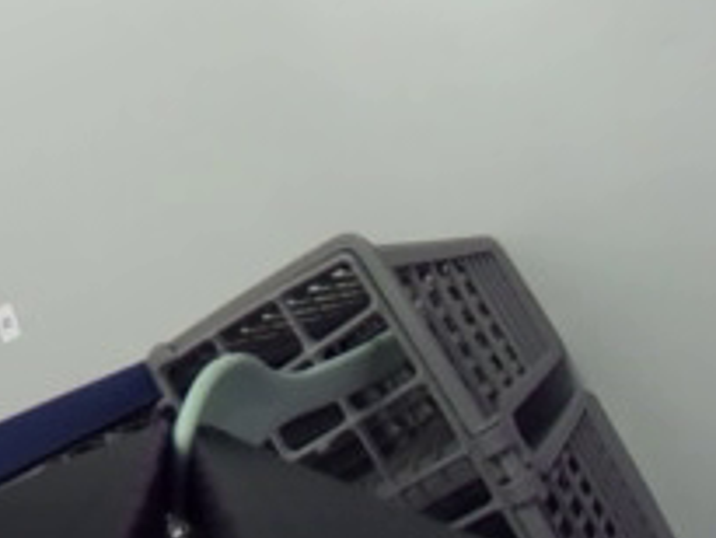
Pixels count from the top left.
The range from the camera to point (654, 319) is 25.2 cm.
Point (585, 134) appears at a camera distance of 25.7 cm.
Seen from the camera, point (462, 448) lies at a depth of 15.6 cm.
As far as I can tell, point (96, 82) is 33.9 cm from the camera.
The camera is separated from point (221, 131) by 31.4 cm.
The distance between the camera and point (557, 148) comes out to 26.2 cm.
